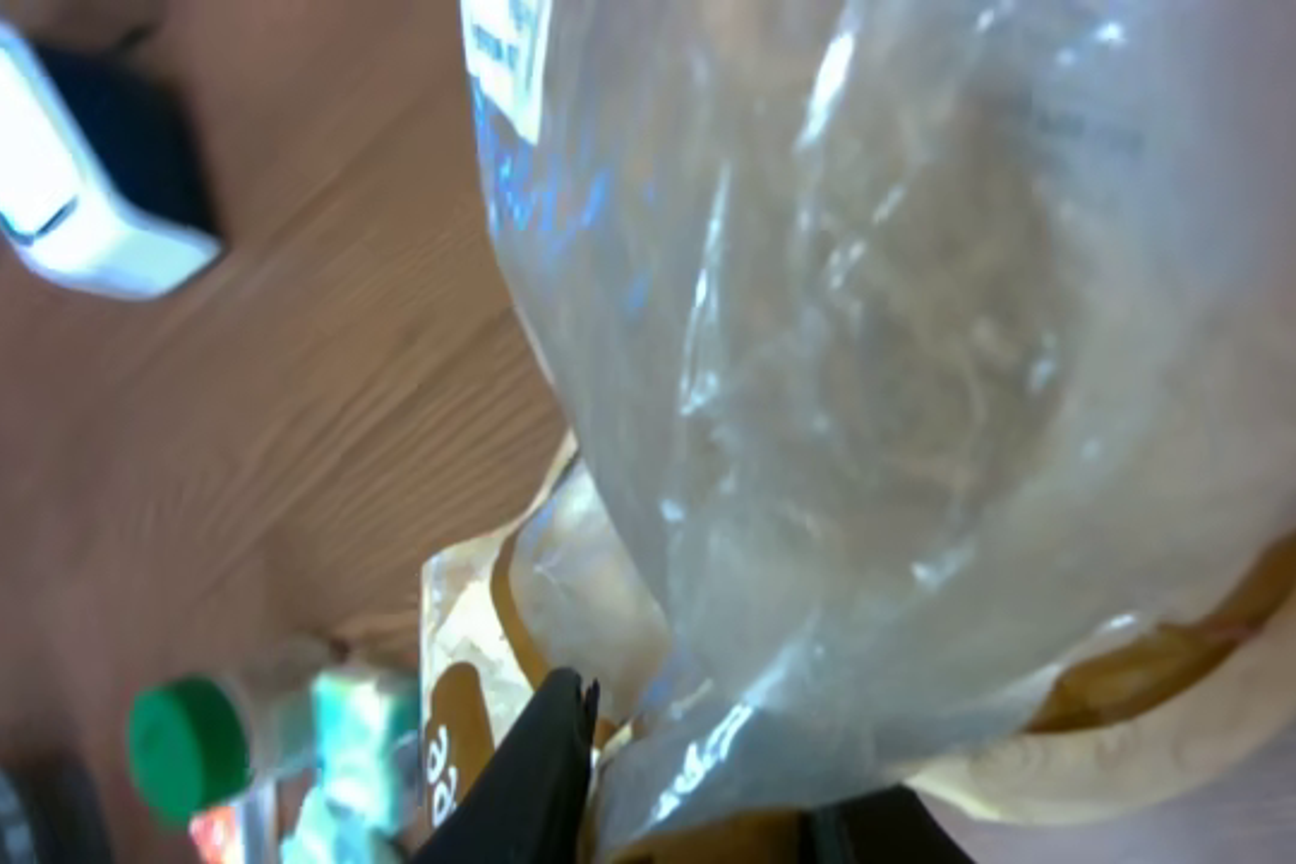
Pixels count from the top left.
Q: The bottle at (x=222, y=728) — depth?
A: Somewhere near 0.358 meters.
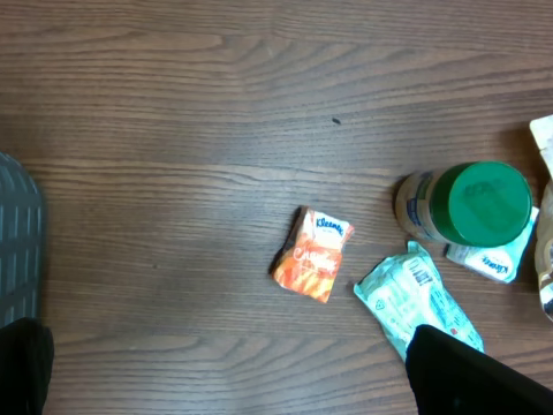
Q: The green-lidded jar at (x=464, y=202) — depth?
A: Somewhere near 0.277 meters.
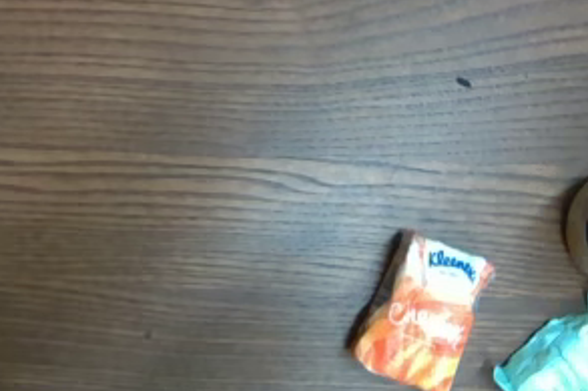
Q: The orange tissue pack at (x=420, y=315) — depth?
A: Somewhere near 0.326 meters.
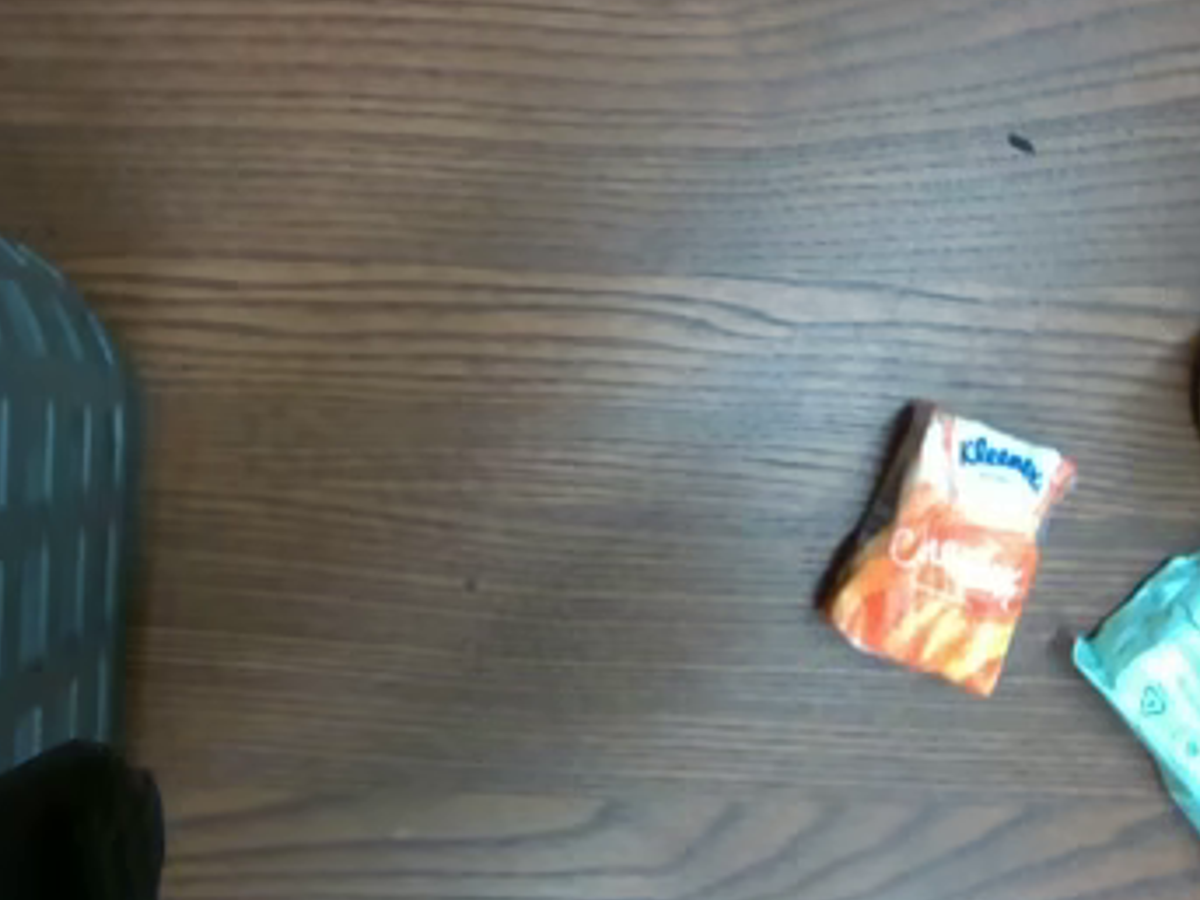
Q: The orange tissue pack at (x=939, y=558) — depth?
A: Somewhere near 0.327 meters.
